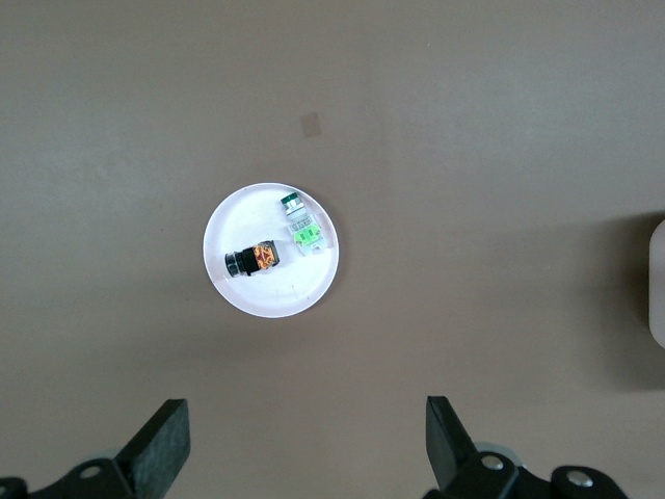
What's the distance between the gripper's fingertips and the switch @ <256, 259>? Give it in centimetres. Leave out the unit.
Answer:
38.8
